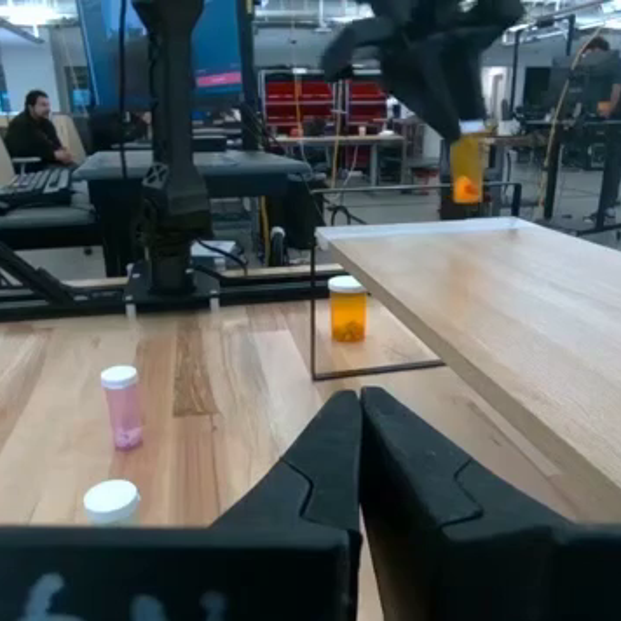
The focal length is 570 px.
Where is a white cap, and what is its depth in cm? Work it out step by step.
Pixel: (112, 498)
Edge pixels: (84, 502), (138, 502)
Span in the image = 138 - 84 = 54 px
Physical span ~ 2.6 cm
Depth = focal length * physical span / span in the image = 570 * 2.6 / 54 = 27.4 cm
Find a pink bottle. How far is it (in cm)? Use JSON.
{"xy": [119, 375], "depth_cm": 42.2}
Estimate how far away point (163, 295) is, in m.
0.749
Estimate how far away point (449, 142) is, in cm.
45.2
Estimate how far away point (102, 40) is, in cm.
131.4
